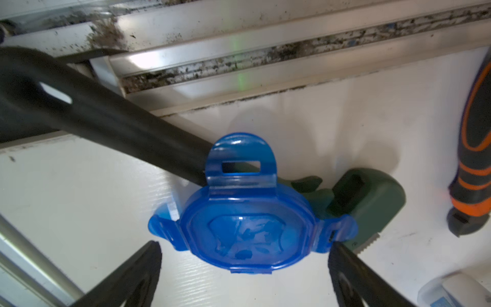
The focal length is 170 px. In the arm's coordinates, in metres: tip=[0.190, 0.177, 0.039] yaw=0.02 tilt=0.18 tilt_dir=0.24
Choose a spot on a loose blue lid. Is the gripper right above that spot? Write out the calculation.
Loose blue lid: pixel (247, 228)
Where the gripper would land: (242, 238)
Error right in the image ~ 0.003 m
Error up in the image ~ 0.008 m
Image right, in the arm's axes = (cos(yaw), sin(yaw)) = (cos(0.02), sin(0.02)) = (1.000, 0.020)
Image up, in the arm's axes = (-sin(yaw), cos(yaw)) = (-0.020, 1.000)
Move = error right * image right + error up * image up = 0.003 * (1.000, 0.020) + 0.008 * (-0.020, 1.000) = (0.003, 0.008) m
Target = tip + move = (0.190, 0.177) + (0.003, 0.008) = (0.193, 0.185) m
Distance to move = sqrt(0.003**2 + 0.008**2) = 0.009 m
Lined up (within 0.02 m)? 0.009 < 0.02, so yes
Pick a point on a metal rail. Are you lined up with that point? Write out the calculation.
Metal rail: pixel (239, 61)
Where the gripper would land: (242, 238)
Error right in the image ~ 0.006 m
Error up in the image ~ 0.090 m
Image right, in the arm's axes = (cos(yaw), sin(yaw)) = (cos(0.02), sin(0.02)) = (1.000, 0.020)
Image up, in the arm's axes = (-sin(yaw), cos(yaw)) = (-0.020, 1.000)
Move = error right * image right + error up * image up = 0.006 * (1.000, 0.020) + 0.090 * (-0.020, 1.000) = (0.004, 0.090) m
Target = tip + move = (0.190, 0.177) + (0.004, 0.090) = (0.194, 0.267) m
Distance to move = sqrt(0.004**2 + 0.090**2) = 0.090 m
Lined up (within 0.02 m)? 0.090 >= 0.02, so no
